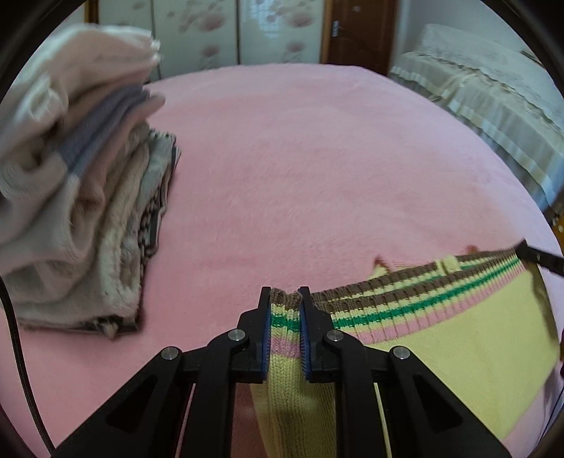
Query: At what distance from the camera does the point at (x=346, y=304) appear in centimeters?
Result: 13.5
Query: For my depth test, please say which of the point at (x=343, y=374) and the point at (x=364, y=315) is the farther object.
Result: point at (x=364, y=315)
Query: In the actual world, the point at (x=346, y=304) is how far from the point at (x=364, y=315) in centimeters?
Result: 1.5
Query: Kindly provide the distance between the point at (x=313, y=324) and the point at (x=119, y=275). Answer in centimeters.
Result: 12.8
Query: Say how far the point at (x=267, y=385) is from the point at (x=109, y=346). Answer in centimeters.
Result: 13.5
Query: Which sits further from the lens, the point at (x=267, y=385) or the point at (x=119, y=275)?
Result: point at (x=119, y=275)
Query: What depth would a depth sensor at the camera report for the point at (x=313, y=324) in centimeters?
Result: 8.3
Query: How much distance separates the camera from the point at (x=109, y=346) in centimeters?
Result: 11.9
